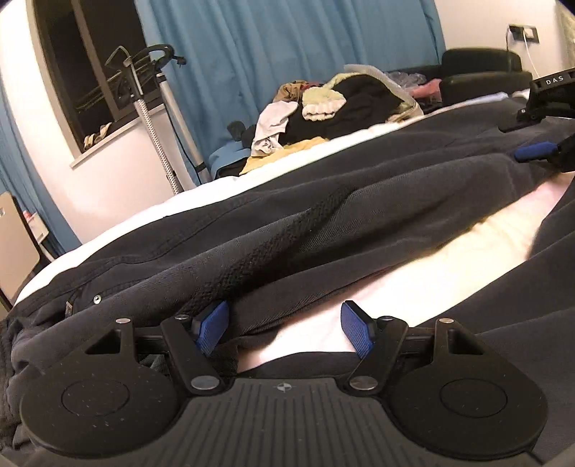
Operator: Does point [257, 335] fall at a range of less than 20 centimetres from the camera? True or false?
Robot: True
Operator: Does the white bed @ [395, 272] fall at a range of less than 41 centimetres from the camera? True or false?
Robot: True
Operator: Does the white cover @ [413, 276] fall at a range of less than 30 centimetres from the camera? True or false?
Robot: True
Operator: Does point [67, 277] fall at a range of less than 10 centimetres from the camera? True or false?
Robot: False
